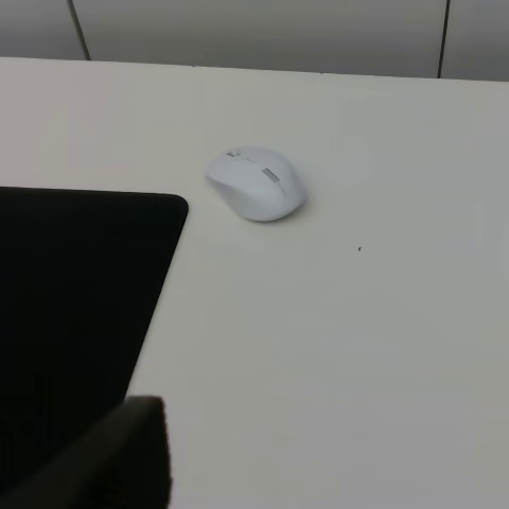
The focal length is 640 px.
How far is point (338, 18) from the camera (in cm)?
71.4
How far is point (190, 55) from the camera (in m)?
0.77
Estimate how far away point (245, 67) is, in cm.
77.0
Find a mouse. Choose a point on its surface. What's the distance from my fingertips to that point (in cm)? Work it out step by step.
Where the fingertips would meet: pixel (362, 422), depth ≈ 12.0 cm
Mouse: pixel (258, 182), depth ≈ 51.0 cm
Ahead = object depth - fingertip depth = 51.0 - 12.0 = 39.0 cm
Right of the fingertips ≈ -6.8 cm
Down from the fingertips ≈ -9.1 cm
Total distance = √(ahead² + right² + down²) = √(39.0² + (-6.8)² + (-9.1)²) = 40.6 cm
